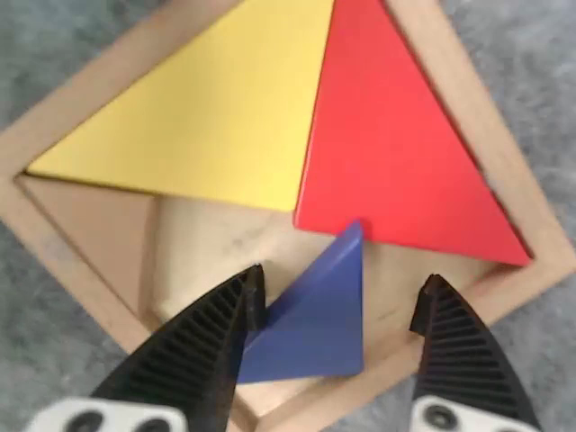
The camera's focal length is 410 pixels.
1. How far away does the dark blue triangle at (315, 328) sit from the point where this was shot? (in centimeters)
12.1
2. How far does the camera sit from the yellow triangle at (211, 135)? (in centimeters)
10.8
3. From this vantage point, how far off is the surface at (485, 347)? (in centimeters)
9.1
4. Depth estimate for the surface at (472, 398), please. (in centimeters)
7.9
